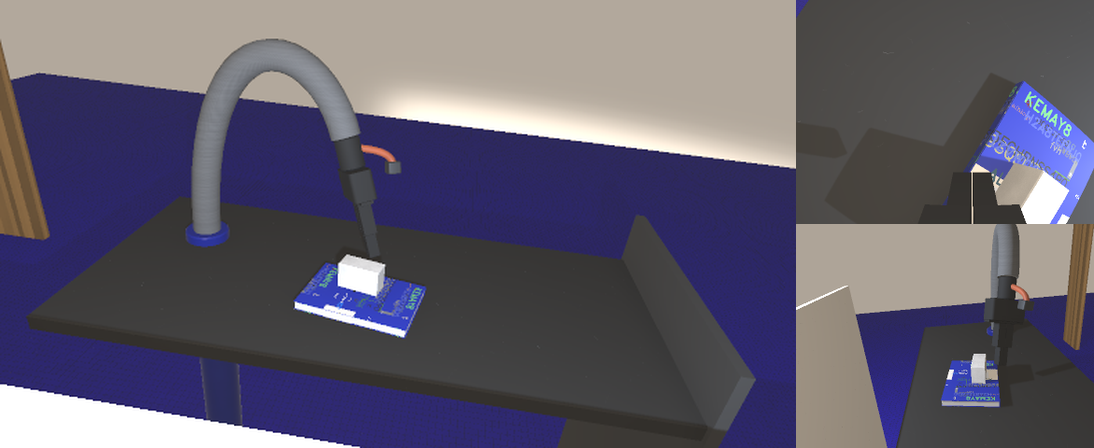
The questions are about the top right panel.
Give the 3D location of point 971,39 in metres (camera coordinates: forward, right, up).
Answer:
(0.223, 0.027, 0.078)

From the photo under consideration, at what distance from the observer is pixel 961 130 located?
213 millimetres

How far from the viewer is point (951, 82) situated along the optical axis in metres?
0.216

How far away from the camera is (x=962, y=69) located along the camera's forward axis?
219 millimetres

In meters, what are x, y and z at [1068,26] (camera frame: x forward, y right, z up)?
(0.250, 0.168, 0.122)

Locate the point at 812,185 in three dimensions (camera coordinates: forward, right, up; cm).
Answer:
(18.3, -13.7, -7.1)

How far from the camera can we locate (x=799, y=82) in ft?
0.622

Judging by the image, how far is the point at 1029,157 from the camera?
20.5cm

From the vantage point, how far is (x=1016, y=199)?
0.157 m

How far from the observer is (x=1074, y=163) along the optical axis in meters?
0.214

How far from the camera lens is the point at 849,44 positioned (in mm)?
202

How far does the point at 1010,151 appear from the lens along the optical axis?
0.202 metres
